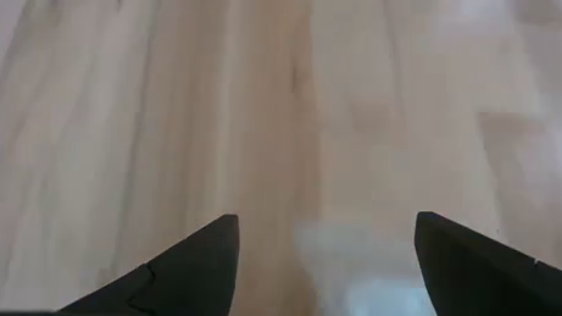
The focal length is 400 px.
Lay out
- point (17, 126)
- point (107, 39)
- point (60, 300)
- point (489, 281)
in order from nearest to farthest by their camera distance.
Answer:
point (489, 281)
point (60, 300)
point (17, 126)
point (107, 39)

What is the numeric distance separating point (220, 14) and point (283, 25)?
1.28 inches

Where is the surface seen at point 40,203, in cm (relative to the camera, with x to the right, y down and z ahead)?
(-8.8, 1.7, 14.7)

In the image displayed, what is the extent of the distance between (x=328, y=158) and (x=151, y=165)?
0.075 m

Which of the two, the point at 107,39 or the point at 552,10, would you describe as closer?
the point at 107,39

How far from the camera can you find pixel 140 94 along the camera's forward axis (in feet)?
0.567

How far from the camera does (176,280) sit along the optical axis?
0.224ft

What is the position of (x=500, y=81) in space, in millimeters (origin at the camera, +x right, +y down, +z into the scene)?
(126, -44, 221)

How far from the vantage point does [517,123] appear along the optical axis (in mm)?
211

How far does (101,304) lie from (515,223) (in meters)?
0.186

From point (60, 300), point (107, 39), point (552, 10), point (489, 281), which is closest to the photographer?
point (489, 281)

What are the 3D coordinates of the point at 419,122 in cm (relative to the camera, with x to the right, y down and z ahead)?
(7.0, -1.8, 19.7)

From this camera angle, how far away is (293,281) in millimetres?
152

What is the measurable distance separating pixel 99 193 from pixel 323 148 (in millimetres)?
94

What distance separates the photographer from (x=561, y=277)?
66mm

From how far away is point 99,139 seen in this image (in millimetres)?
161

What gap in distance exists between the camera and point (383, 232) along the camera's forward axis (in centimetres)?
16.8

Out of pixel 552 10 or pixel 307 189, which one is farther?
pixel 552 10

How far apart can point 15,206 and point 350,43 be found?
168 millimetres

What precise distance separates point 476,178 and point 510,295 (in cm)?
13.7

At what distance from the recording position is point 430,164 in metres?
0.188

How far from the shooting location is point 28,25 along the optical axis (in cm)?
17.6

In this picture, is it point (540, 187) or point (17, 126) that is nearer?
point (17, 126)
